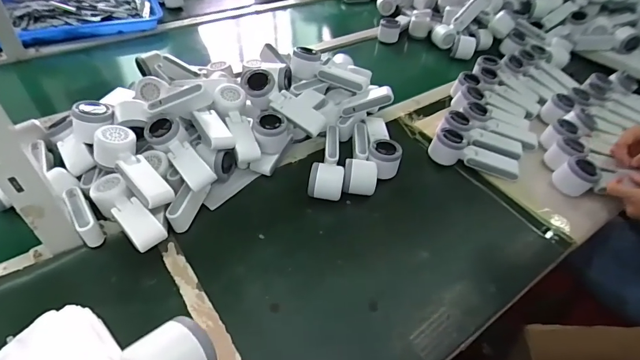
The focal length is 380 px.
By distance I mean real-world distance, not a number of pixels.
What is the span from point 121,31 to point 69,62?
158mm

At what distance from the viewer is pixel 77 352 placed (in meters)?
0.41

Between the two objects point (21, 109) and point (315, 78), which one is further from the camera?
point (21, 109)

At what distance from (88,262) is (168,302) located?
0.434 ft

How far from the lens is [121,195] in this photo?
553 mm

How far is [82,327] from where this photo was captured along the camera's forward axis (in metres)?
0.43

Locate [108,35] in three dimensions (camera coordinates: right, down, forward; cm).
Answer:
(-57.5, -39.3, 102.0)

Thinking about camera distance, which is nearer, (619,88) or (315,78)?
(315,78)

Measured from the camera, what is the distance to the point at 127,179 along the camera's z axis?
55.6 centimetres

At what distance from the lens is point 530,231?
60.9 centimetres

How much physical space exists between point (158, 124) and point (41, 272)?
0.869 ft

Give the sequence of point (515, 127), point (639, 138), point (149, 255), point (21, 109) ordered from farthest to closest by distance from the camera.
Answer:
point (21, 109) → point (515, 127) → point (639, 138) → point (149, 255)

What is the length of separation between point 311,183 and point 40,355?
394mm

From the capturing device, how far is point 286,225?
58.8cm

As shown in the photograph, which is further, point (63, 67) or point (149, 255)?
point (63, 67)

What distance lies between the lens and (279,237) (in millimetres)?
575

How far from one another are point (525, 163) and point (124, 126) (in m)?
0.76

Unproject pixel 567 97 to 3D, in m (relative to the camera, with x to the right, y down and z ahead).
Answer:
(0.521, -0.173, 0.790)

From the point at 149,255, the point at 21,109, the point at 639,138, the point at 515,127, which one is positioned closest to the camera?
the point at 149,255

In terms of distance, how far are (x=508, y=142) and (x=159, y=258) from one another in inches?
25.56

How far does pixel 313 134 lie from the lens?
0.64 m

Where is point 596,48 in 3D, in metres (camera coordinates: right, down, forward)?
(0.757, -0.359, 1.027)

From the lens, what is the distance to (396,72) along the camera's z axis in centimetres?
118.7
